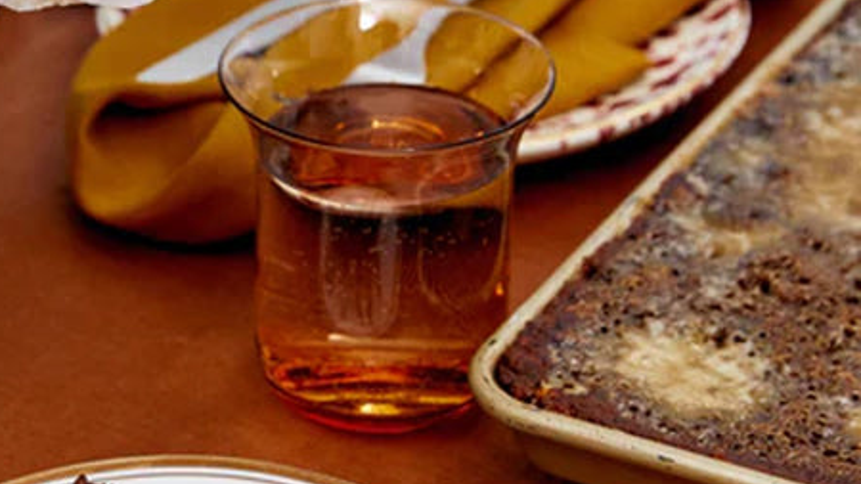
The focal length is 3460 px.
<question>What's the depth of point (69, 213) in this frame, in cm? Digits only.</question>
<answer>105.9</answer>
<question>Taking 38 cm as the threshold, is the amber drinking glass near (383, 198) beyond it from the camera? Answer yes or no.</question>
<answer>yes</answer>
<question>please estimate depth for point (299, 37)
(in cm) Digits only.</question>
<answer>98.6</answer>
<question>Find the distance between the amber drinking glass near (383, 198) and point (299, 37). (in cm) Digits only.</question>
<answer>8.1</answer>
